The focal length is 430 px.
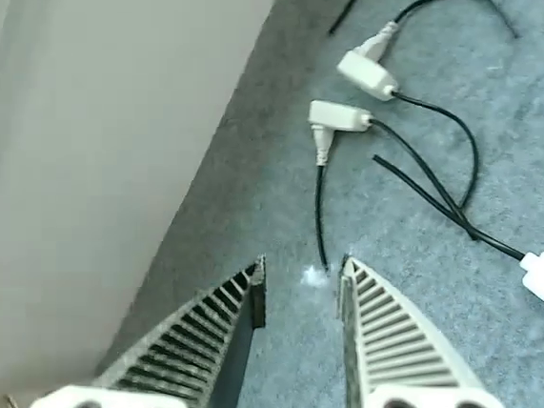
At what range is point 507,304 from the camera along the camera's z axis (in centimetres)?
29.0

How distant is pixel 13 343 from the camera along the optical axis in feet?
1.689

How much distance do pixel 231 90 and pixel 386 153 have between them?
0.715ft

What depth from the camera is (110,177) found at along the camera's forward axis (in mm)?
468

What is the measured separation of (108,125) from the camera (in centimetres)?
43.4

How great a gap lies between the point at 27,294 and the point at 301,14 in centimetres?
42.4

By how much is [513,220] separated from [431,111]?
0.106m

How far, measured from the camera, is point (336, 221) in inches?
15.36

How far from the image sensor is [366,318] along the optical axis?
0.097 metres

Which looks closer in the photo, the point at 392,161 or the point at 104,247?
the point at 392,161

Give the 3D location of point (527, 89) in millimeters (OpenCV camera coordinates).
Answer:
(178, -80, 298)

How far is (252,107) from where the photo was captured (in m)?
0.482

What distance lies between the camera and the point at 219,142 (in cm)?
51.5

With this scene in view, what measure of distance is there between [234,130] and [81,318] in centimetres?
31.3

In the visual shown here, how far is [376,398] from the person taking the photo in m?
0.073

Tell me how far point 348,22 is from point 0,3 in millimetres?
284

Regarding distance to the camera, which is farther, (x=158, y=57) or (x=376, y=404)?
(x=158, y=57)

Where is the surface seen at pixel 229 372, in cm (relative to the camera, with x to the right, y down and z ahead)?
(-1.0, 3.8, 9.7)

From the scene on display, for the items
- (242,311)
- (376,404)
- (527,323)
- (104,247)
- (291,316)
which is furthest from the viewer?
(104,247)

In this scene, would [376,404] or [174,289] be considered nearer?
[376,404]

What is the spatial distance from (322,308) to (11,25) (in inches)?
13.39

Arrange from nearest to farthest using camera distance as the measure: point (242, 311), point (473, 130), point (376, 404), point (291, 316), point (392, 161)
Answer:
point (376, 404)
point (242, 311)
point (473, 130)
point (392, 161)
point (291, 316)

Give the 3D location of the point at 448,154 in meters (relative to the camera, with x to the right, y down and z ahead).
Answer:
(0.136, -0.038, 0.329)
